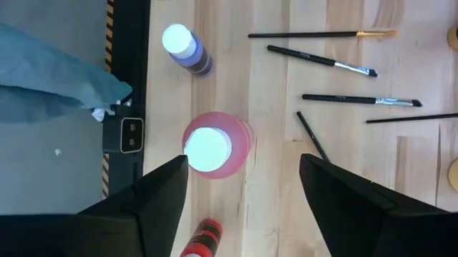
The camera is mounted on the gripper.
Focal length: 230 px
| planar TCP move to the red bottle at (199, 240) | left 42 millimeters, down 153 millimeters |
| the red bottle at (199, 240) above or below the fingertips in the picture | below |
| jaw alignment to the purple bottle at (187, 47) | left 47 millimeters, up 50 millimeters |
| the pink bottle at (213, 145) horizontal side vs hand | left |
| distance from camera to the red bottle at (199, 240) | 259 millimeters |
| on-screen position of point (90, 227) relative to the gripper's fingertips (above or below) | below |
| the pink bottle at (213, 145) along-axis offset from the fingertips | 30 millimeters |
